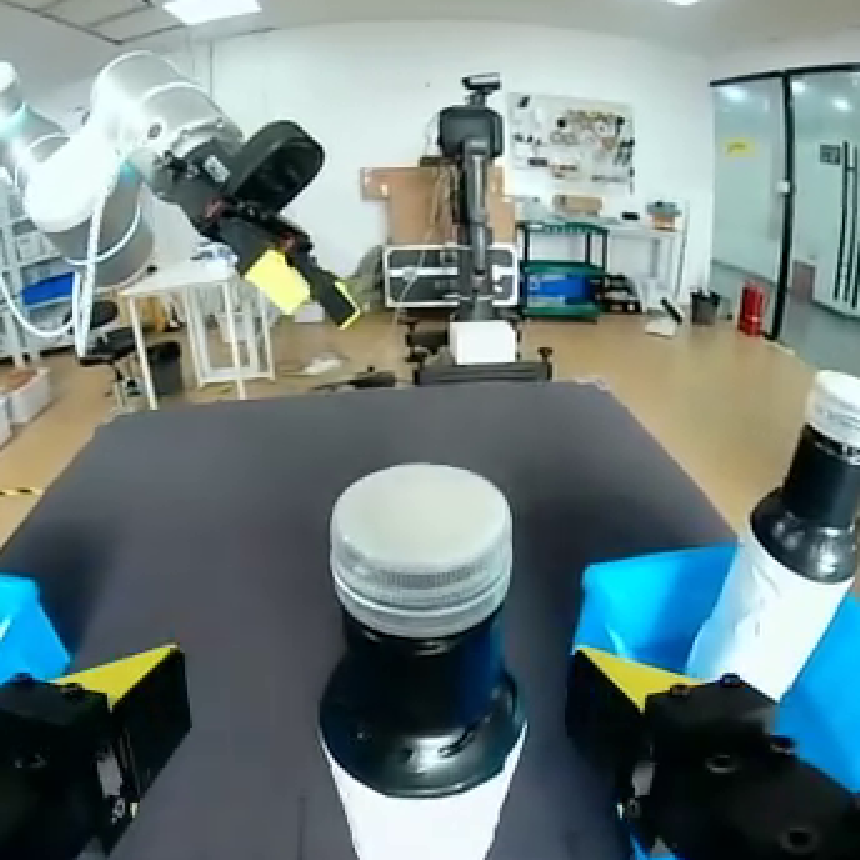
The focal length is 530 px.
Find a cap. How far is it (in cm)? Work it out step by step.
Location: (421, 536)
Opposite edges: (331, 551), (511, 551)
Apparent size = 511 - 331 = 180 px
Physical size ≈ 3.7 cm
Distance = focal length * physical size / apparent size = 530 * 3.7 / 180 = 10.9 cm
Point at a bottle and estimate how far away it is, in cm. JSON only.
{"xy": [793, 568], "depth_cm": 17.7}
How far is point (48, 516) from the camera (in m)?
0.454
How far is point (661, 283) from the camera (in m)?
4.081
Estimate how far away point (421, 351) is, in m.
2.822
